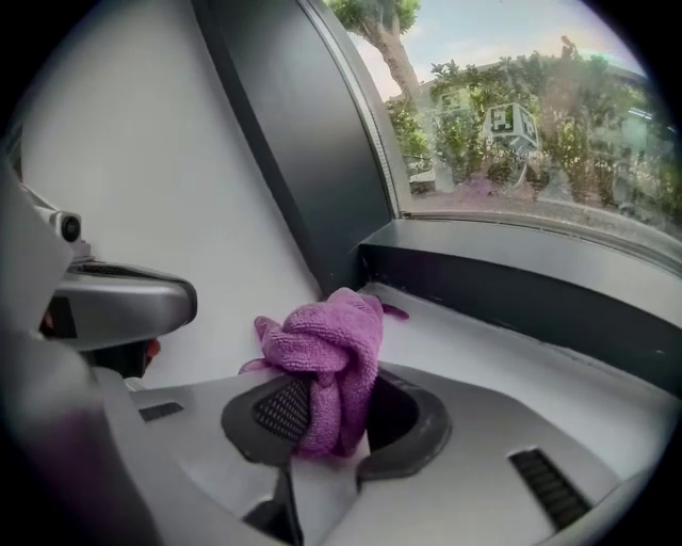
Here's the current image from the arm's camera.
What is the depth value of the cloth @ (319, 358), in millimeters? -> approx. 72 mm
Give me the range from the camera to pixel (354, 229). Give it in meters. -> approx. 0.164 m
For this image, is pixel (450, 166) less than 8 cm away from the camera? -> no
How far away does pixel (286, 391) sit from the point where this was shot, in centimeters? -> approx. 6.7 cm
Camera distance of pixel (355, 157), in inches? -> approx. 5.6 in
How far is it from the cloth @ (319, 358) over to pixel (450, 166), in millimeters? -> approx. 216 mm
